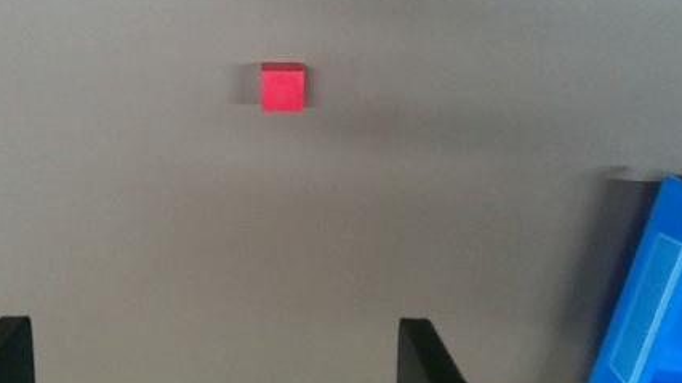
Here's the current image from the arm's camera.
<question>After going 20 inches forward, am I still short of the red cube at [284, 87]? Yes or no?</question>
<answer>No.</answer>
<question>Which way is the red cube at [284, 87] from the gripper, left or right?</question>
<answer>right</answer>
